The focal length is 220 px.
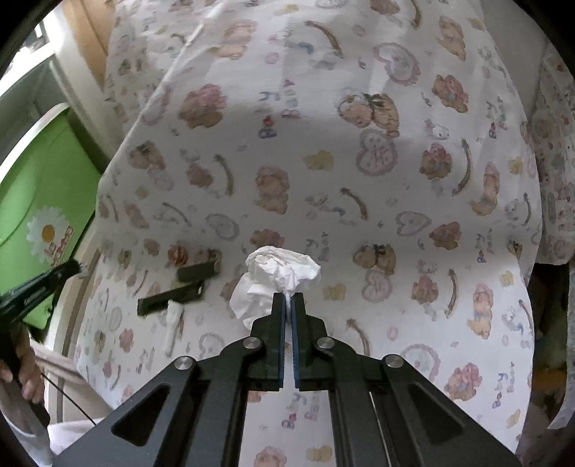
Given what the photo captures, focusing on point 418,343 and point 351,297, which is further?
point 351,297

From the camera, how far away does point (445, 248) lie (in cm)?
16.0

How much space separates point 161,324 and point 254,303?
0.138 metres

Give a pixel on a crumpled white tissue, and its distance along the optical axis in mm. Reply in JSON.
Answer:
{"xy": [280, 275], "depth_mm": 121}

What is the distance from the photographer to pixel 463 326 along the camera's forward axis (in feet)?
0.401

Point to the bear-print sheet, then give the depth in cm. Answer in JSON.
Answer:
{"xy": [359, 180], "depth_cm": 13.0}

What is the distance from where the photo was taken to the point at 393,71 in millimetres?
96

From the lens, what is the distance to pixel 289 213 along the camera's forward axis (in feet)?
0.565

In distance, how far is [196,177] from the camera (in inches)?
6.12

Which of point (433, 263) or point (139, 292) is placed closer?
point (433, 263)

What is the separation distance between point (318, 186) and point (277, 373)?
115 millimetres

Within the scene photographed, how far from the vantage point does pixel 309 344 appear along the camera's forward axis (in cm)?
7.9

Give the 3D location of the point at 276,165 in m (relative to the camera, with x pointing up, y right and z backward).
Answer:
(0.049, -0.007, -0.134)

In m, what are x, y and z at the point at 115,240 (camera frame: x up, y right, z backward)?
(0.002, -0.266, -0.267)

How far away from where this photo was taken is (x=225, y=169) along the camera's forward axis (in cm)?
14.4

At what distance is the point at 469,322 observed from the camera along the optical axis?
122mm

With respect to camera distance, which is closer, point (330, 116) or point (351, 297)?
point (330, 116)
